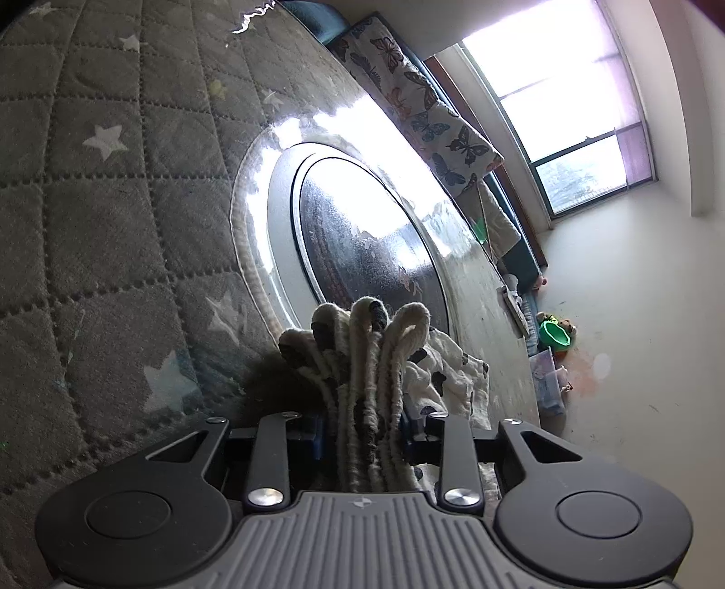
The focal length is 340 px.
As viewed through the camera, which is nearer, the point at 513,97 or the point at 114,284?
the point at 114,284

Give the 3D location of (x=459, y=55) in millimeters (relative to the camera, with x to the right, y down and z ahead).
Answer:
(672, -1854, 1777)

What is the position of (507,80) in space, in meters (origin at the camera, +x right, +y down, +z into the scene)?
(1.117, -1.852, 1.976)

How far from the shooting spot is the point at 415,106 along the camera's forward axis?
1.48 meters

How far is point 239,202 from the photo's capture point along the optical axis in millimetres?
170

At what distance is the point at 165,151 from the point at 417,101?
172.3 centimetres

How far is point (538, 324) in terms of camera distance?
2314 mm

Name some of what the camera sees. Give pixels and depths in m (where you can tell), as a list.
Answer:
- butterfly-print cushion (430,123): 1.558 m
- tabletop (494,317)
- round glass turntable (362,236)

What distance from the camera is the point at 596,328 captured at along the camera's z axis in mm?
2100

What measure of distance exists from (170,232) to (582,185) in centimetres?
348.1

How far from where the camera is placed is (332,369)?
0.414ft

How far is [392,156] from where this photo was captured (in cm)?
42.3

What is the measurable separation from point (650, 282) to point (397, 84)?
7.546 ft

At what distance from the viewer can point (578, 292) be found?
7.732 ft

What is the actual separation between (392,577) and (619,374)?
250.7 cm

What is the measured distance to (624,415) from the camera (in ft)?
5.41

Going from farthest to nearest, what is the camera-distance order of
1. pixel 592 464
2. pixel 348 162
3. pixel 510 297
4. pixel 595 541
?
pixel 510 297, pixel 348 162, pixel 592 464, pixel 595 541

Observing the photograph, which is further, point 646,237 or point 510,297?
point 646,237
